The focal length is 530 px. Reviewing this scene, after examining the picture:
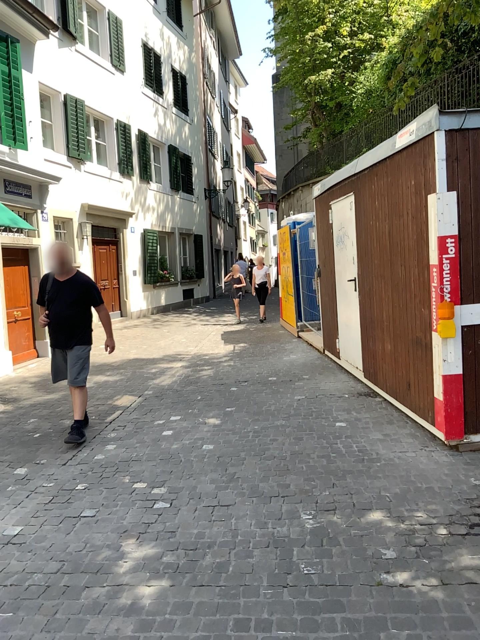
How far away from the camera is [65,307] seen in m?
4.87

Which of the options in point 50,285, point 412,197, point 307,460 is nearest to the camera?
point 307,460

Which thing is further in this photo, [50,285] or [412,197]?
[50,285]

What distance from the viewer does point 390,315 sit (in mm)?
4895

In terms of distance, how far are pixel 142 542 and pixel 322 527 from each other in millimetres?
1010

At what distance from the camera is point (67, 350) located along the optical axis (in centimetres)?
496

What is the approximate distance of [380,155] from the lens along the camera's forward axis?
4398 millimetres

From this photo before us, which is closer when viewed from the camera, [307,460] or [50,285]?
[307,460]

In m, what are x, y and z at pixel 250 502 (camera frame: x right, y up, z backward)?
(0.06, -1.17, -3.38)

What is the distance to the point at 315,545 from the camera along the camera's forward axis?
282 cm

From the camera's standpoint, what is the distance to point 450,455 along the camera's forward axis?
3.88 meters

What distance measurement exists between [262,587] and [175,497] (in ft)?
3.78

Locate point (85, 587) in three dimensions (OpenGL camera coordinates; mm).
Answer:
(-761, -1315, -2607)

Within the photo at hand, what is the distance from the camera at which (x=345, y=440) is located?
14.3 feet

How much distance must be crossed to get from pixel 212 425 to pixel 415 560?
2.63 metres

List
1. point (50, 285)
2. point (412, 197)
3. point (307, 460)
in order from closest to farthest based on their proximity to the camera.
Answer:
point (307, 460)
point (412, 197)
point (50, 285)

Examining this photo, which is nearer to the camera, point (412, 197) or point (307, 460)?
point (307, 460)

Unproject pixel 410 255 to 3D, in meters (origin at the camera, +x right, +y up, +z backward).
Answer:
(1.40, 0.52, -4.41)

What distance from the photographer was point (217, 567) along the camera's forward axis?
8.84 ft

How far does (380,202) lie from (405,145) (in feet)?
2.50

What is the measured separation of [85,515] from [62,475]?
784 mm

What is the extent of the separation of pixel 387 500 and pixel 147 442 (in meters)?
2.19

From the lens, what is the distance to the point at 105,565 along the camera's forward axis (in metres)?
2.79
